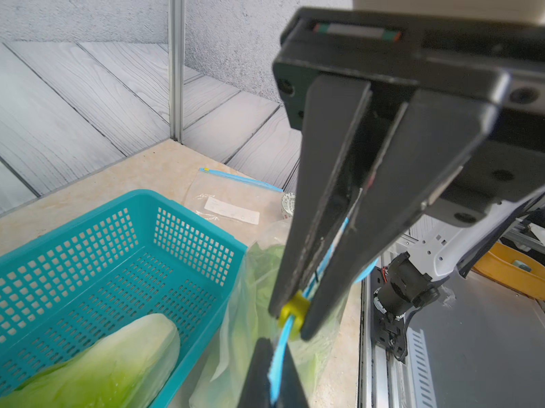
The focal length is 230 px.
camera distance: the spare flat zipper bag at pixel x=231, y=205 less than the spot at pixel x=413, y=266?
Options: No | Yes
No

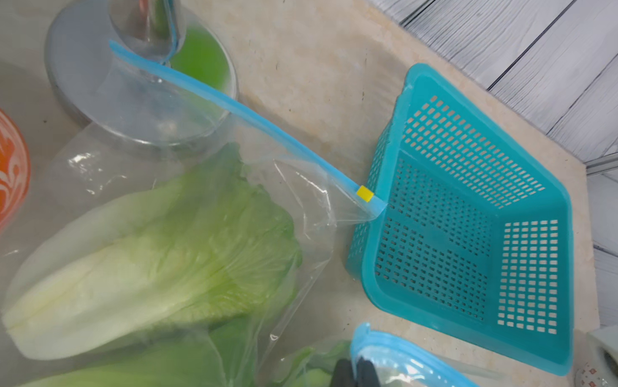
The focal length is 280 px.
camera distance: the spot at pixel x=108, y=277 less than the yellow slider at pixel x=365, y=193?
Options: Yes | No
Yes

